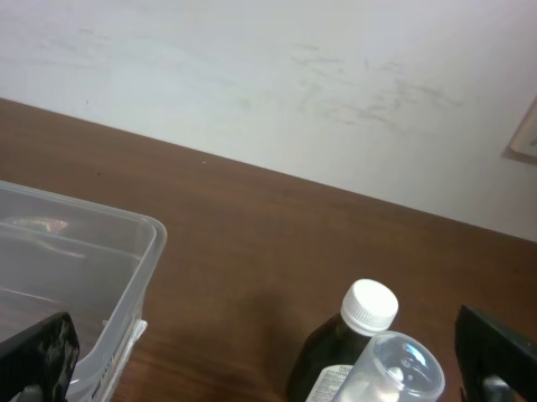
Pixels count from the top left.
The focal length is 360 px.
narrower than 50 millimetres, the round cap at (x=370, y=305)? True or false?
true

Give me the depth of the round cap at (x=370, y=305).
213 millimetres

